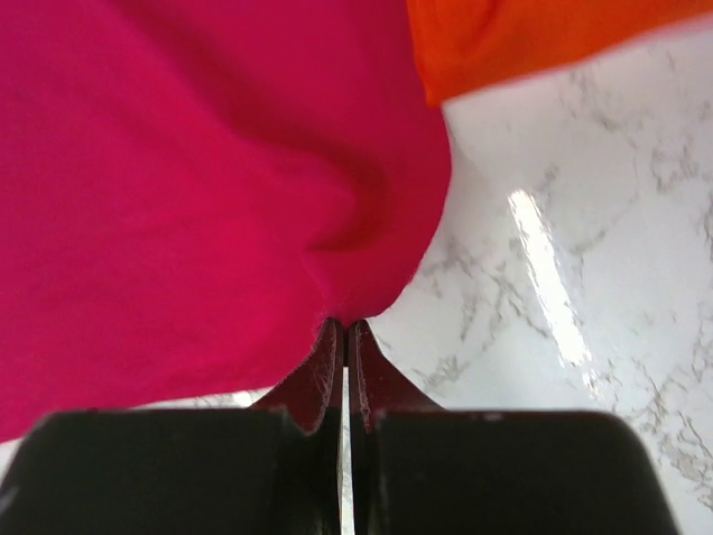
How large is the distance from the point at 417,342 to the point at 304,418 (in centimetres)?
16.1

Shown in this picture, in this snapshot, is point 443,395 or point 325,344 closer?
point 325,344

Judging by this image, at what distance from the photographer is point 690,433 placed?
20.2 cm

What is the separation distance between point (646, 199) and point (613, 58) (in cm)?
5.9

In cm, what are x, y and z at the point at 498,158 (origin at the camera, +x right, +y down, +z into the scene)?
(6.3, -4.8, 19.5)

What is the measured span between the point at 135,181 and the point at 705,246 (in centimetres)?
27.8

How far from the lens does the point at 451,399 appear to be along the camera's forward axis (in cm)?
22.8

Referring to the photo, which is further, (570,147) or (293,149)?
(293,149)

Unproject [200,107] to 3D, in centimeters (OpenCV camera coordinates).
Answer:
(-7.8, -7.9, 21.6)

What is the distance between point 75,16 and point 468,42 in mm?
209

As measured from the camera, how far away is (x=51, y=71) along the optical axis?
237mm

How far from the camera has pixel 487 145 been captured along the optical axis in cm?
19.5

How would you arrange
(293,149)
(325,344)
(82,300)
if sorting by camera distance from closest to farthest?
(325,344)
(293,149)
(82,300)

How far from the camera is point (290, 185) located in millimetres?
219

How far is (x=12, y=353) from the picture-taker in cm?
29.9

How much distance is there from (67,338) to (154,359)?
6.6 centimetres

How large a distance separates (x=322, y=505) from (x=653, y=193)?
0.190 meters

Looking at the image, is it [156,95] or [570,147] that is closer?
[570,147]

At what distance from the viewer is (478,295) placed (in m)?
0.212

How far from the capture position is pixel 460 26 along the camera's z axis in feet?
0.432

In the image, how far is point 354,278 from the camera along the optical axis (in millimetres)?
202

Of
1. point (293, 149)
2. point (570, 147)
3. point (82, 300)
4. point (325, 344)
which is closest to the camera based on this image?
point (325, 344)

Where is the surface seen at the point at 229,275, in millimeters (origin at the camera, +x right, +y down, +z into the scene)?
(-70, 4, 242)
